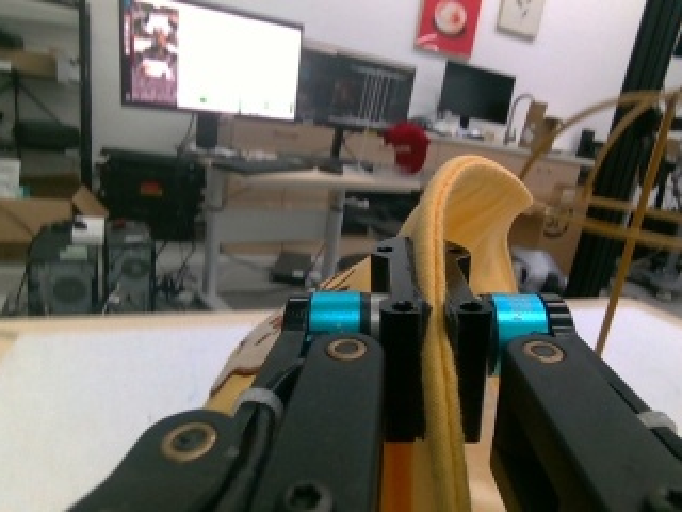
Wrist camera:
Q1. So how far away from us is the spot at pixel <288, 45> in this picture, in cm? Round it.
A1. That's 173 cm.

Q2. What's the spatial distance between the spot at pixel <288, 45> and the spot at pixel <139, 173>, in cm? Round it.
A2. roughly 127 cm

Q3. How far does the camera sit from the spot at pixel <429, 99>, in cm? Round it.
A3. 345 cm from the camera.

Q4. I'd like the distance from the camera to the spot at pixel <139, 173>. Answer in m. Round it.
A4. Roughly 2.58 m from the viewpoint.

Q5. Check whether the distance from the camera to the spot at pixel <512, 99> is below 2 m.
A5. Nope.

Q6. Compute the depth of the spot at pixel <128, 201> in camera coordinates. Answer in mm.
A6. Roughly 2595 mm.

